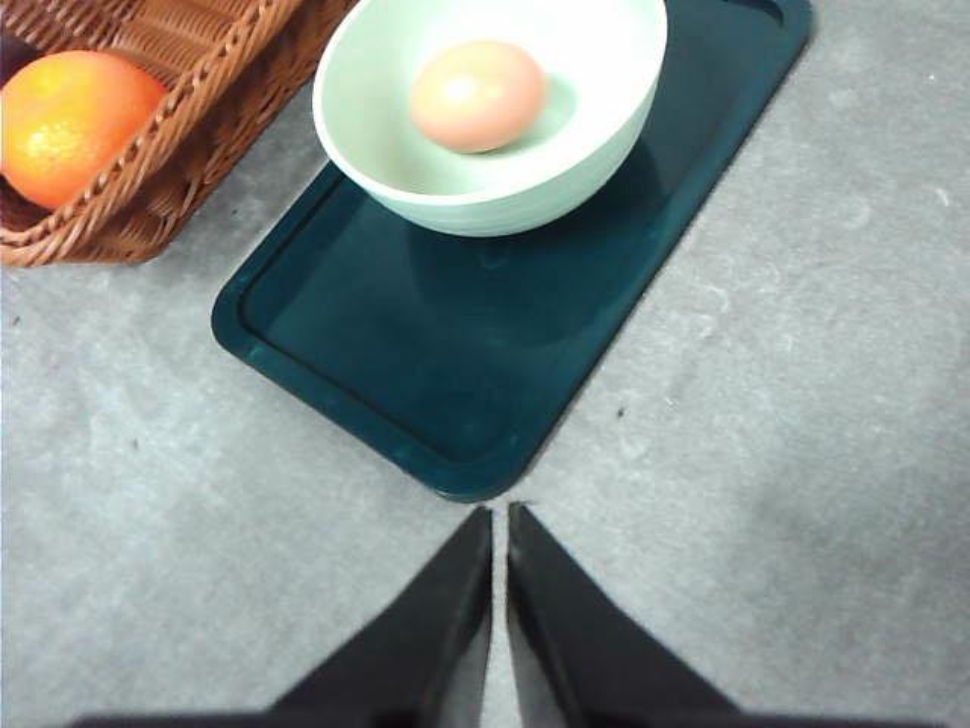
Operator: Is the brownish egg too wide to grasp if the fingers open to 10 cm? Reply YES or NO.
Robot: NO.
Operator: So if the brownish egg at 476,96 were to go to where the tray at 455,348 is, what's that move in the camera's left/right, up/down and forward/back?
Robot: 1 cm to the left, then 10 cm down, then 0 cm back.
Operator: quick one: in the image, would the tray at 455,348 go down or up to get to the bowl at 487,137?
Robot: Up.
